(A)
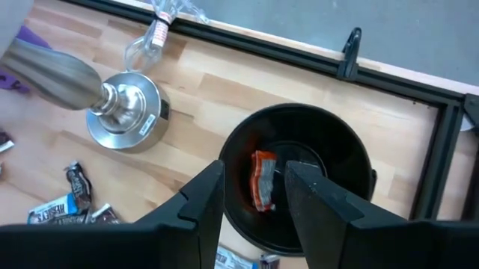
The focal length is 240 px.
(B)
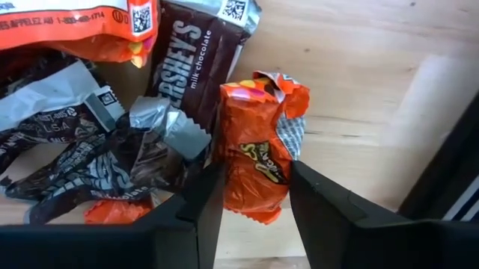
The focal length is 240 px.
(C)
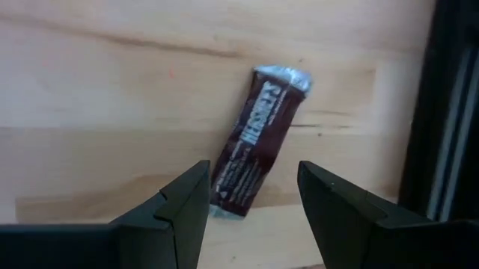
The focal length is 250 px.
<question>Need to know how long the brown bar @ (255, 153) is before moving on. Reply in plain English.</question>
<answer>Estimated 8.6 centimetres.</answer>
